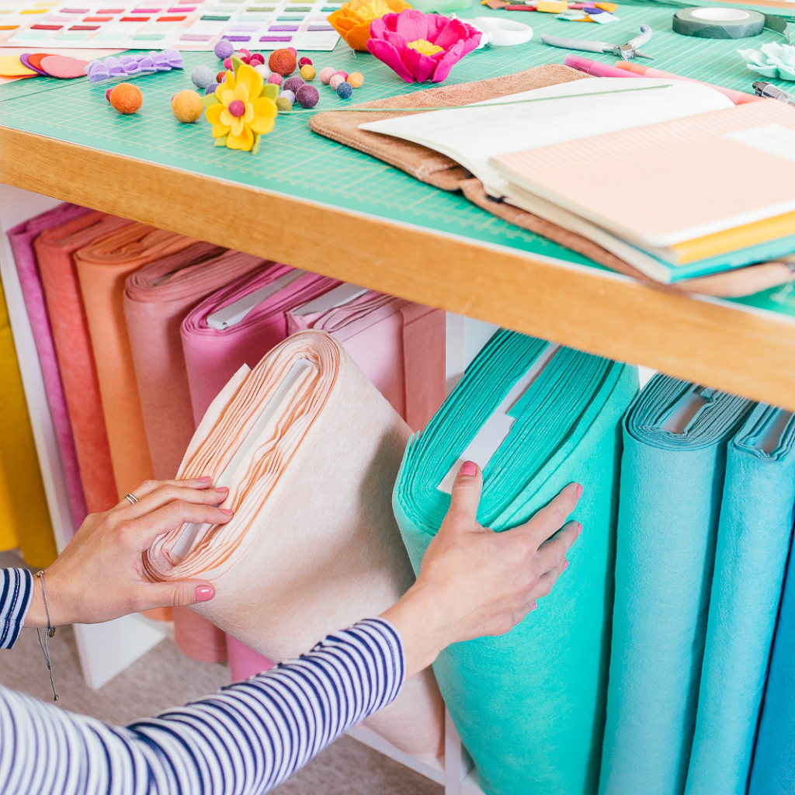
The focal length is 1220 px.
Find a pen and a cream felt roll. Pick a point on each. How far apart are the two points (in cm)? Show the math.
Pen: at (669, 76), depth ≈ 94.2 cm
Cream felt roll: at (303, 515), depth ≈ 97.8 cm
Offset across the image ≈ 44.7 cm
Depth offset = 97.8 - 94.2 = 3.6 cm
Distance = sqrt(offset across the image^2 + depth offset^2) = sqrt(44.7^2 + 3.6^2) = 44.8 cm
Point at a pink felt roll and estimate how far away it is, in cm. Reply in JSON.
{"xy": [46, 341], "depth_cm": 130.9}
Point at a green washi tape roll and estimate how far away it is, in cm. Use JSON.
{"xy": [718, 23], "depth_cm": 108.9}
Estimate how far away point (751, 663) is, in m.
0.94
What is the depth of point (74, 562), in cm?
100.6
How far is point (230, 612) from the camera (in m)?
0.98
